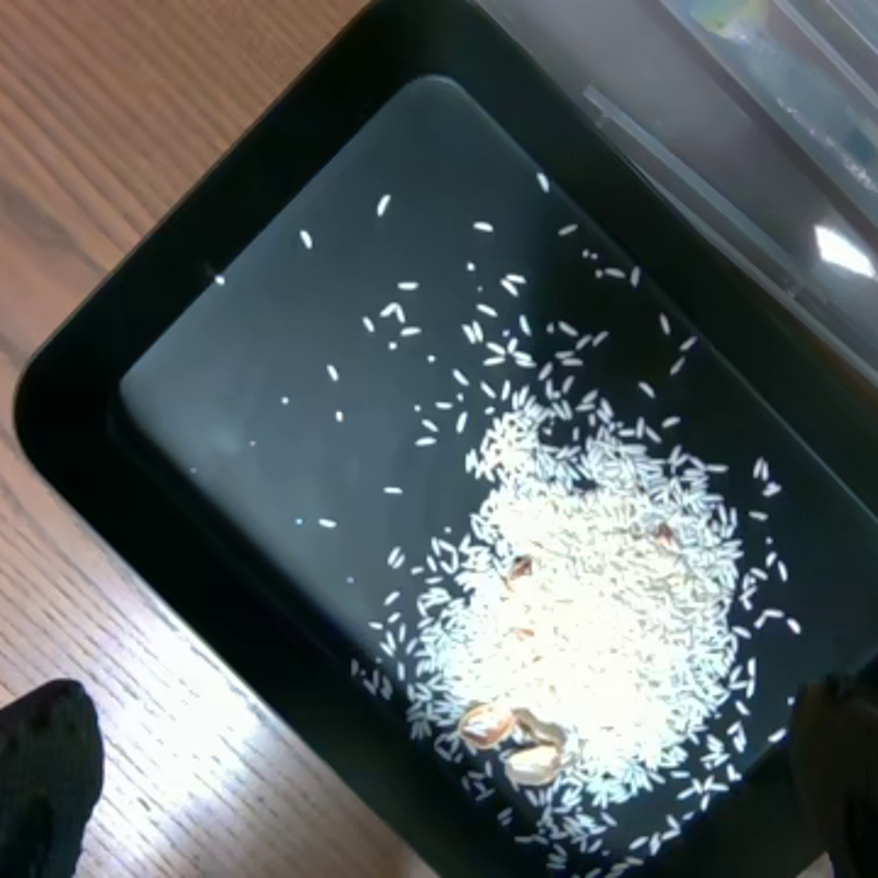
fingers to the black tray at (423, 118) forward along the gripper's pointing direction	21.1 centimeters
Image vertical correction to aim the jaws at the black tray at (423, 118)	up
